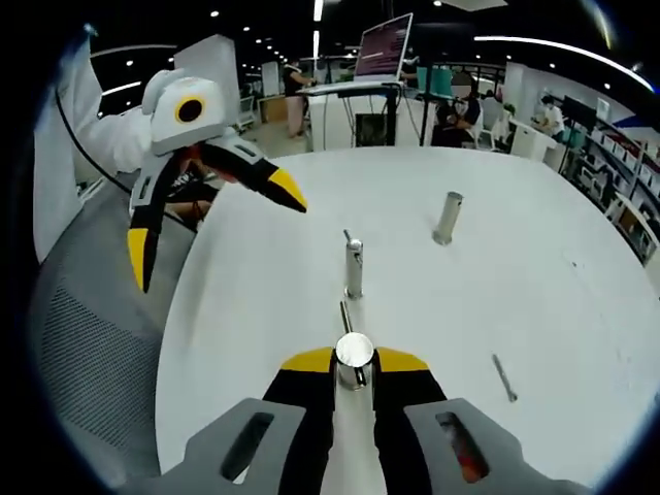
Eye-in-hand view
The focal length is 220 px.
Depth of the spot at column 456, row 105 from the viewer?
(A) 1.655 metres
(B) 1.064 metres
(A) 1.655 metres

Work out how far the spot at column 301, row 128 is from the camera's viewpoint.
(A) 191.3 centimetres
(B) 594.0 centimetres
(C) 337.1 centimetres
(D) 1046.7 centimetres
(C) 337.1 centimetres

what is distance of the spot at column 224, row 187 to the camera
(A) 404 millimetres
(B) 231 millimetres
(A) 404 millimetres

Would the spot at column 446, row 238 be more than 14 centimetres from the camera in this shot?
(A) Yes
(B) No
(A) Yes

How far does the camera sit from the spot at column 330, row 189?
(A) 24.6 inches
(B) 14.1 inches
(B) 14.1 inches

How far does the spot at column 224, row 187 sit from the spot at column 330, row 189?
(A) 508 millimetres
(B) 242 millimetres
(B) 242 millimetres

